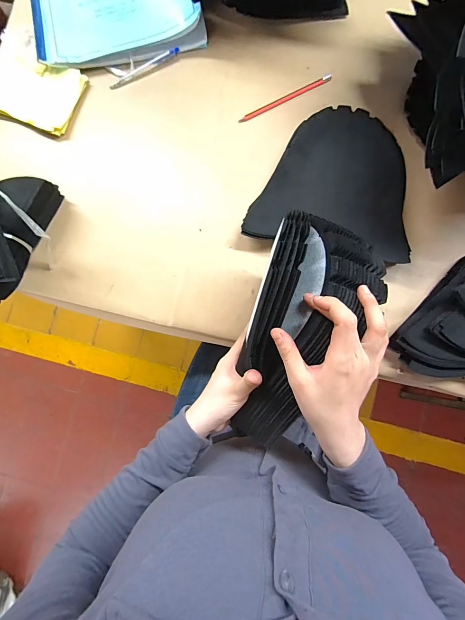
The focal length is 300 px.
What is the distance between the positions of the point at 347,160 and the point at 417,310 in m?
0.259

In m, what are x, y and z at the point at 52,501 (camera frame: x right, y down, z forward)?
(-0.702, 0.747, 1.151)

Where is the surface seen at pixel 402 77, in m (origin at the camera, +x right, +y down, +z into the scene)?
(0.288, -0.394, 0.501)

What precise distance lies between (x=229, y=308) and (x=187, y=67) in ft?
1.416

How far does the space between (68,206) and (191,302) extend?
0.905 feet

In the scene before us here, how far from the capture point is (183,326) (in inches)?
19.50

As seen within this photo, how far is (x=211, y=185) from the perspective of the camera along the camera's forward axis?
1.684 ft

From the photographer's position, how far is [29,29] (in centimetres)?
51.9

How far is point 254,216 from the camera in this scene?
0.470m

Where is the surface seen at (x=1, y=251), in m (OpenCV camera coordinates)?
(-0.326, -0.082, 0.417)

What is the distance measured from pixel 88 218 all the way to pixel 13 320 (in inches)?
40.99

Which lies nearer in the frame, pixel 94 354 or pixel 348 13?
pixel 348 13

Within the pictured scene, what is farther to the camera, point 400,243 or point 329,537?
point 400,243

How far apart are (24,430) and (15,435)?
0.039 meters

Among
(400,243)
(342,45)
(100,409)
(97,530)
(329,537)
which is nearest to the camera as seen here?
(329,537)

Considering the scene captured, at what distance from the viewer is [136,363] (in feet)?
3.994

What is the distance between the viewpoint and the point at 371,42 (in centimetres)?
50.5

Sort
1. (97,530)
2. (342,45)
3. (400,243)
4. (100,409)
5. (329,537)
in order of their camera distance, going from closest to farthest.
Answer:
(329,537) < (97,530) < (400,243) < (342,45) < (100,409)

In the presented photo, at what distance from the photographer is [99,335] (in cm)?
124.5

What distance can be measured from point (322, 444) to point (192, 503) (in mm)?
143

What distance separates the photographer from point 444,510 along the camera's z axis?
3.854ft

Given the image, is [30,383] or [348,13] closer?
[348,13]

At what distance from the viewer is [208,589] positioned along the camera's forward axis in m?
0.194
